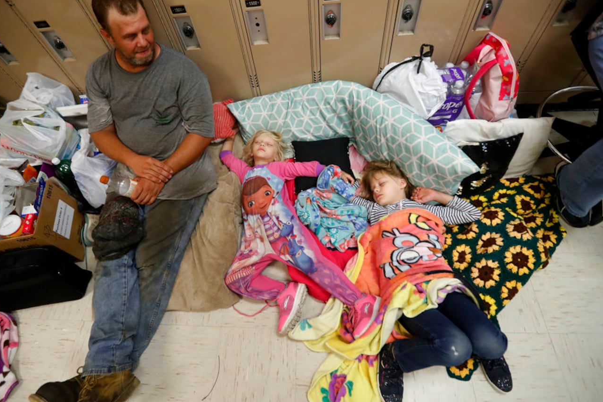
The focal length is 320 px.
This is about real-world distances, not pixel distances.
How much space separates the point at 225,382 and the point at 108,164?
141 centimetres

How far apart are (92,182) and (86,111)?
19.0 inches

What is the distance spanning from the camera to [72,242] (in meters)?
1.83

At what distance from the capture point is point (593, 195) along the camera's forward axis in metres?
1.57

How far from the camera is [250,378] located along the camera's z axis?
1524 mm

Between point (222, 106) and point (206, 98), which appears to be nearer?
point (206, 98)

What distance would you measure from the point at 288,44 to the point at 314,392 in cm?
184

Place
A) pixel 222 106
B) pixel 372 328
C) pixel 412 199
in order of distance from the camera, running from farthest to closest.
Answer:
pixel 222 106, pixel 412 199, pixel 372 328

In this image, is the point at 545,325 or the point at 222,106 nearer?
the point at 545,325

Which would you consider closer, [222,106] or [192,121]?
[192,121]

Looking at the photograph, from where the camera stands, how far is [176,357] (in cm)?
159

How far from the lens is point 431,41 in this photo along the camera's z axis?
74.8 inches

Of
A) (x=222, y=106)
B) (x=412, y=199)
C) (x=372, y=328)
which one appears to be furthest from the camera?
(x=222, y=106)

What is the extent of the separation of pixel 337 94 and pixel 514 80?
938 millimetres

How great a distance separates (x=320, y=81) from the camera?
212 centimetres

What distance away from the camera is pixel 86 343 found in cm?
167

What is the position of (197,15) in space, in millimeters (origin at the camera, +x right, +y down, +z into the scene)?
(-580, -1031, 1739)

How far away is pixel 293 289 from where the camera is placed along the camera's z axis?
1.64 meters

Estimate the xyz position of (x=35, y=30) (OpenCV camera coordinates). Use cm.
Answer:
(-153, -98, 178)

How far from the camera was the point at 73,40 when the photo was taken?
183 cm

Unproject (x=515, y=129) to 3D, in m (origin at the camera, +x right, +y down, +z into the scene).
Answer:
(1.14, -0.38, 1.74)

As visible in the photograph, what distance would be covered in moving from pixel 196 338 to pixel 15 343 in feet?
3.14

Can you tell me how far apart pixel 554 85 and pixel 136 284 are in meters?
2.78
